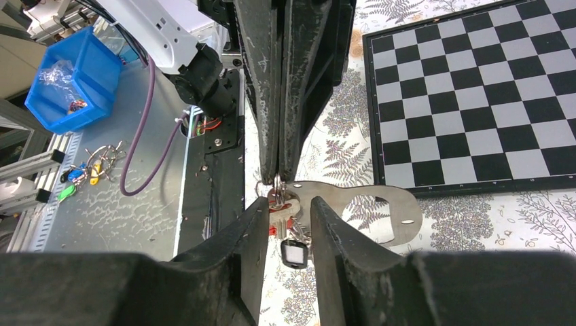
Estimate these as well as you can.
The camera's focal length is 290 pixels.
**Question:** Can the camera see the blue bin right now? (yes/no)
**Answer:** yes

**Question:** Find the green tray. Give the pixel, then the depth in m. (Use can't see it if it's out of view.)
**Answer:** can't see it

